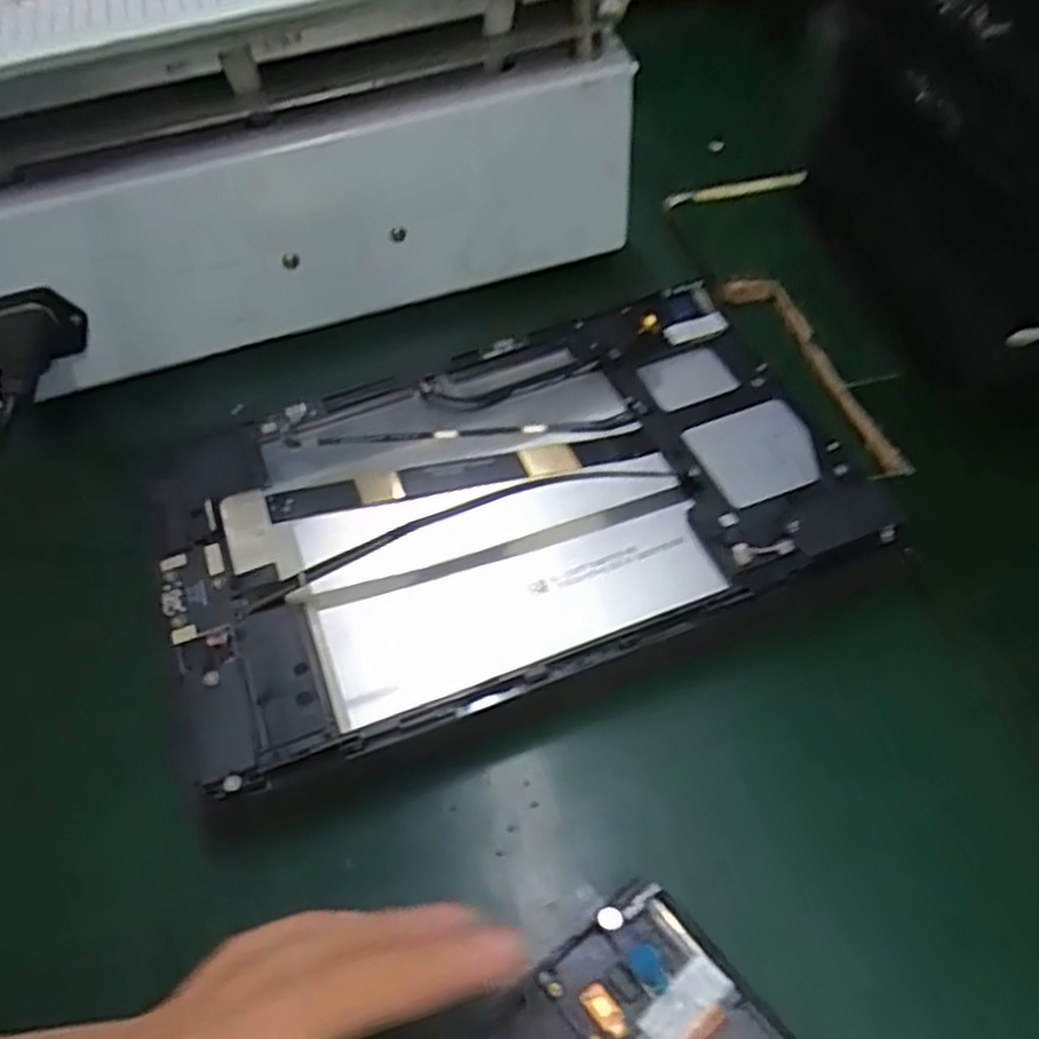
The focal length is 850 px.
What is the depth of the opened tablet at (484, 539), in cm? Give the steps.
Endpoints: (182, 733), (887, 485)
True span: about 27.0 cm
Span in pixels = sqrt((887 - 182)^2 + (733 - 485)^2) = 747 px
Distance = focal length * true span / span in pixels = 850 * 27.0 / 747 = 30.7 cm
